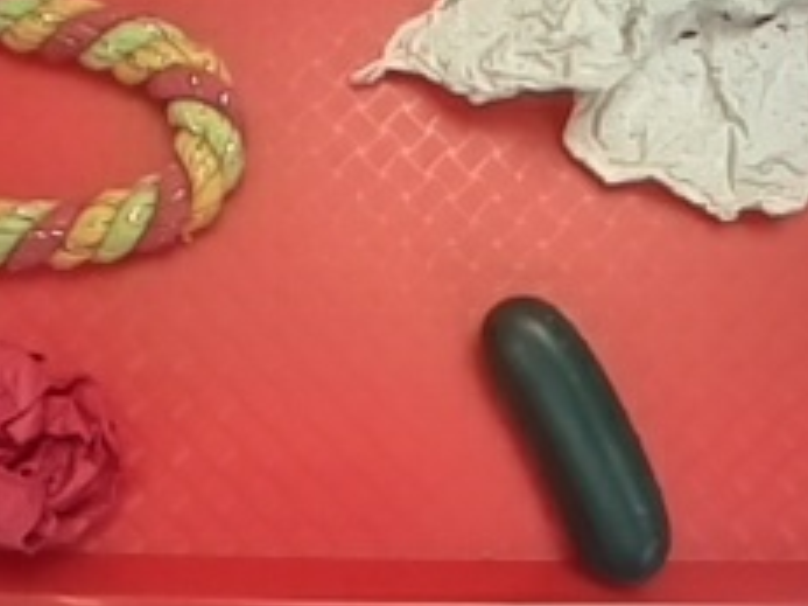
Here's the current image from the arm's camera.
If columns are counted from the image's left edge, is the wrinkly red cloth ball's column number minus the dark green capsule at (578,432)'s positive or negative?
=> negative
With left and right reversed by mistake, which of the dark green capsule at (578,432) or the wrinkly red cloth ball would be picked as 'the one on the right'?
=> the wrinkly red cloth ball
